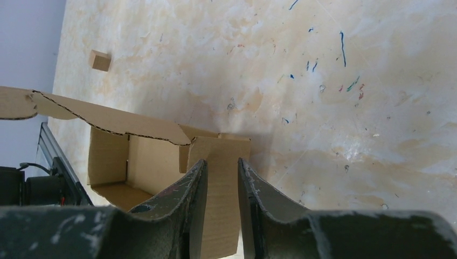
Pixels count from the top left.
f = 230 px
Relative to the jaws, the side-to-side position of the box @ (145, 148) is 104 mm to the left.
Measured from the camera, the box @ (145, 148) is 302 mm away.
